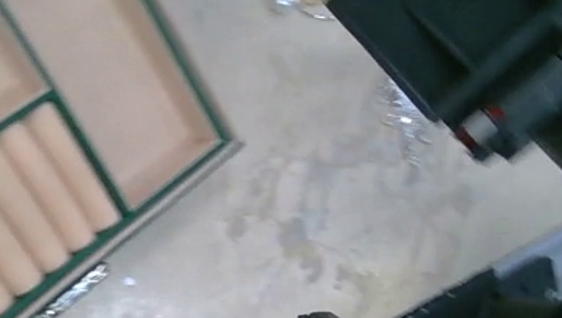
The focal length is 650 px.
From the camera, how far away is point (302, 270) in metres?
0.43

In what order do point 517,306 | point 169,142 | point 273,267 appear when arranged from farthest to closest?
point 517,306, point 273,267, point 169,142

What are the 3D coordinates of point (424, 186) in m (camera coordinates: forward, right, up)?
(0.519, 0.106, -0.022)

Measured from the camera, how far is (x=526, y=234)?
1.975 ft

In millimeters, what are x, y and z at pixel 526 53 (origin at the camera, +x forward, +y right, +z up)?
(262, 89, 38)

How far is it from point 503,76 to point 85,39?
18.2 cm

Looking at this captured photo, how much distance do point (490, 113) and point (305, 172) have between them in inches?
7.31

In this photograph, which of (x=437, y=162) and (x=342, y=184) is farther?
(x=437, y=162)

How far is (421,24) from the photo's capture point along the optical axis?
28.2 cm

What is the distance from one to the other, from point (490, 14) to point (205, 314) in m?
0.22

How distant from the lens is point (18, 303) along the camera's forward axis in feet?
0.83

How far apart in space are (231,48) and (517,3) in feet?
0.61

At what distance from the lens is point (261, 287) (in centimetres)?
40.9

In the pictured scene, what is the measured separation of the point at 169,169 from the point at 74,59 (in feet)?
0.23

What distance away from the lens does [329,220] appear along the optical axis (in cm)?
45.2

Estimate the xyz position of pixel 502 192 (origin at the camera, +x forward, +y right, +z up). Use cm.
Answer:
(58.5, 18.3, -3.0)

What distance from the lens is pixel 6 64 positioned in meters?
0.28

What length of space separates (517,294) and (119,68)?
1.326ft

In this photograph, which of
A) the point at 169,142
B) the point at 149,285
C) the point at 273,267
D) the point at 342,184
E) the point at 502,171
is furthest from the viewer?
the point at 502,171

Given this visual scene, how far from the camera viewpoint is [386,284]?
1.588 ft

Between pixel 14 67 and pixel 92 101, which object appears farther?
pixel 92 101

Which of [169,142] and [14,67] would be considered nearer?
[14,67]

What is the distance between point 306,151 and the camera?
1.458 feet
